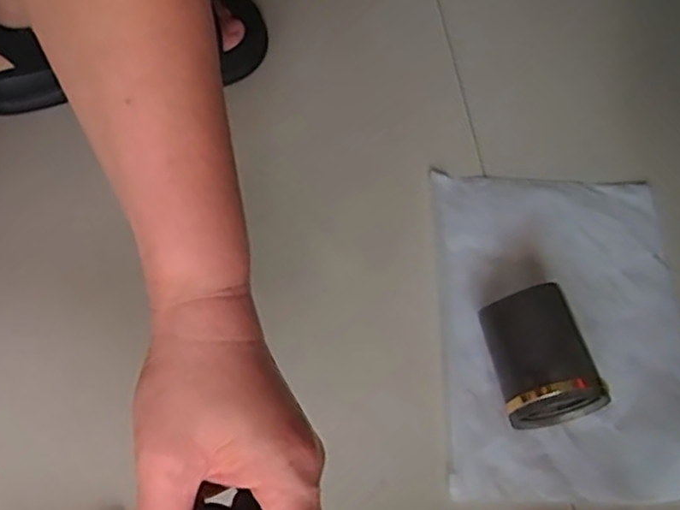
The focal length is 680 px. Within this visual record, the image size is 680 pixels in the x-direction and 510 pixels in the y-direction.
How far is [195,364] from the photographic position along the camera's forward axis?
0.846 ft

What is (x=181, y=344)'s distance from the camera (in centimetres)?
26.2

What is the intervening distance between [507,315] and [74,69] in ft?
1.071

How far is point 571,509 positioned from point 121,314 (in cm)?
33.5

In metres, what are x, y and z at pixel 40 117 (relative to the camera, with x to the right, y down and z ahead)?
(-0.247, -0.113, 0.546)

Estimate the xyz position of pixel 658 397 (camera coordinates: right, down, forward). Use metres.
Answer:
(0.222, 0.100, 0.484)

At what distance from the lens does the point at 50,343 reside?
47.8cm

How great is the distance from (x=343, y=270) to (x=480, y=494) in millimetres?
210

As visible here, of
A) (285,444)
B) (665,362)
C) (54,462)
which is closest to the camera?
(285,444)

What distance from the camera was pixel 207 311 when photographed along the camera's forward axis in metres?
0.266

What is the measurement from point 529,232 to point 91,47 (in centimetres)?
37.8

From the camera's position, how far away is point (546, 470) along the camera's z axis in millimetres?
453

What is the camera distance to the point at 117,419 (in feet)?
1.473

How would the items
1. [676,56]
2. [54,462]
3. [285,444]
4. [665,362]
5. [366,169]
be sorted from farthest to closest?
[676,56] > [366,169] > [665,362] > [54,462] > [285,444]

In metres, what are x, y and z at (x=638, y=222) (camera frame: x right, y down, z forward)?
(0.238, -0.026, 0.552)

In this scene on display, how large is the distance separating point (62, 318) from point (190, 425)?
281 mm

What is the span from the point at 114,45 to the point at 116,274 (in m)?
0.272

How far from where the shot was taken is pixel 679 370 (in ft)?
1.618

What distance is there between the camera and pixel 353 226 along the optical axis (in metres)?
0.583

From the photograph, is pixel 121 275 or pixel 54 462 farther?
pixel 121 275

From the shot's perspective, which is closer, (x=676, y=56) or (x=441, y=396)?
(x=441, y=396)

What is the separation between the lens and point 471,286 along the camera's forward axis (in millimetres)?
515

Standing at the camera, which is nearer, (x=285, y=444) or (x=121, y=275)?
(x=285, y=444)
